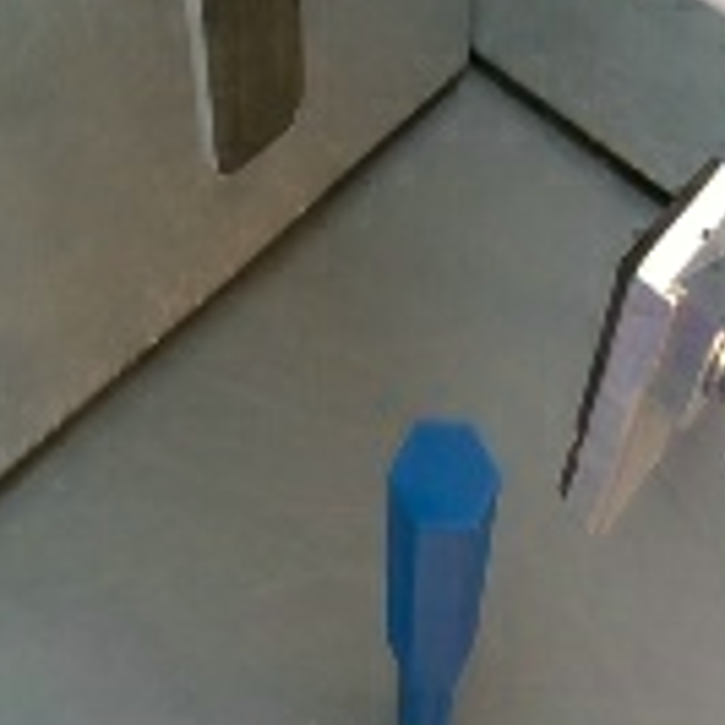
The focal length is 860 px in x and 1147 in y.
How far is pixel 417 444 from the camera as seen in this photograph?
17.6 centimetres

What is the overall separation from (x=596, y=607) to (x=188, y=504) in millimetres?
137

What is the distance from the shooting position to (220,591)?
0.27m

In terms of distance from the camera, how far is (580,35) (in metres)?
0.36

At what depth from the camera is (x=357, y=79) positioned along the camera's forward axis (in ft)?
1.18

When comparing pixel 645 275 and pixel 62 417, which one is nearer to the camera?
pixel 645 275

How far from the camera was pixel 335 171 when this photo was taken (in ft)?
1.18

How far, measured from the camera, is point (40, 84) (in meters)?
0.29

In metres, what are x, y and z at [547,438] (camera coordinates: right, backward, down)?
(0.065, -0.301, 0.021)

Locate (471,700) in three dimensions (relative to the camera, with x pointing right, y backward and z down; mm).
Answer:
(33, -253, 77)

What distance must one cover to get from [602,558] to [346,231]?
0.474 feet

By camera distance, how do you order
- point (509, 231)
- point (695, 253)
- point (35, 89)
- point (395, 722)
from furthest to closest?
point (509, 231), point (35, 89), point (395, 722), point (695, 253)

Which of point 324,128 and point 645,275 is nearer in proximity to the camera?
point 645,275

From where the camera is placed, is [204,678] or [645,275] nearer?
[645,275]

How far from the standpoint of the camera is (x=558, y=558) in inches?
10.92

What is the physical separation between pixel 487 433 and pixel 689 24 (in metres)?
0.14

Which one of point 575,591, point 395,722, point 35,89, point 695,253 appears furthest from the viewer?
point 35,89

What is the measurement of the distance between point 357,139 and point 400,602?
0.21 meters

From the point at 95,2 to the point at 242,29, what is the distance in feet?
0.64

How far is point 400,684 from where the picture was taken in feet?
0.72

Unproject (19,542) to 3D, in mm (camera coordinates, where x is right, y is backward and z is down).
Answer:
(-115, -281, 45)

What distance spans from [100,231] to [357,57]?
0.12m

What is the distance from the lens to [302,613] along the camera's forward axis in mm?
268
